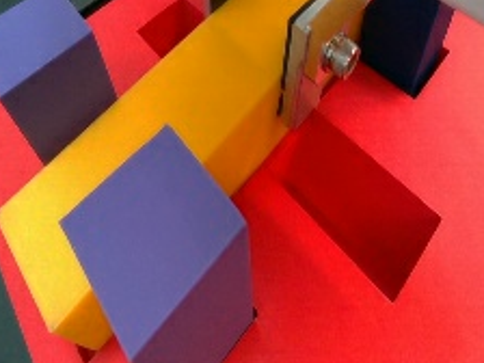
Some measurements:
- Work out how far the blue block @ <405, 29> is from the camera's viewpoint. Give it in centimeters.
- 14.4 cm.
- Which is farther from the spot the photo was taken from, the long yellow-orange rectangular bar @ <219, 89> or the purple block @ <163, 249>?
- The long yellow-orange rectangular bar.
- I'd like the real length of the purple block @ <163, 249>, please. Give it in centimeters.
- 5.4 cm.
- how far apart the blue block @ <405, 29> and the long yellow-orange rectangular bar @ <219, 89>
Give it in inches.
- 3.3 in.
